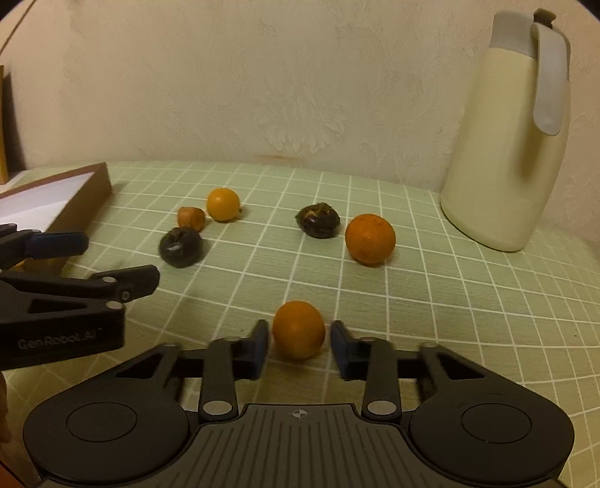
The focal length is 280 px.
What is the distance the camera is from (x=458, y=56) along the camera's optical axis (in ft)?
0.808

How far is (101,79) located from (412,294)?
581 millimetres

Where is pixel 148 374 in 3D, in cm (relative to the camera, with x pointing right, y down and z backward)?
(-4.7, 3.6, -7.3)

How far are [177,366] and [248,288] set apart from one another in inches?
5.19

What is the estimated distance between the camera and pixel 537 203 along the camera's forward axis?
0.695 ft

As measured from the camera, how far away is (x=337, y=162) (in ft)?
1.266

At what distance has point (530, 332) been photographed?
0.584 feet

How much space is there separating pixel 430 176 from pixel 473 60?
0.188 meters

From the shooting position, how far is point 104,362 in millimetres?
147

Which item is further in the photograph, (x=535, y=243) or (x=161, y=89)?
(x=161, y=89)

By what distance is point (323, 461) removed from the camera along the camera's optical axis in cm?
4.2

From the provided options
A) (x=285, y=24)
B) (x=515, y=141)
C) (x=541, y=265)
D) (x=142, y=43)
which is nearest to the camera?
(x=515, y=141)

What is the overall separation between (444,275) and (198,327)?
0.208 metres

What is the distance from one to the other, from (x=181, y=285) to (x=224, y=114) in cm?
28.3

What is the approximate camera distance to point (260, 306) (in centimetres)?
19.7

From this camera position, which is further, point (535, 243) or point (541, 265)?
point (535, 243)

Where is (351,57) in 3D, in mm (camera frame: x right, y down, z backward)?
(65, -256, -286)

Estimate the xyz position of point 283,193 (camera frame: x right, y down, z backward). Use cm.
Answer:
(-2.0, -7.6, -32.0)

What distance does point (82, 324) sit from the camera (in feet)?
0.251

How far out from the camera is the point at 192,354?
0.086m

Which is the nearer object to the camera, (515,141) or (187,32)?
(515,141)

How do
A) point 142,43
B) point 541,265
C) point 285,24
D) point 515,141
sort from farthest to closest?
point 142,43
point 285,24
point 541,265
point 515,141

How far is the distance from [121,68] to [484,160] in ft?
1.786
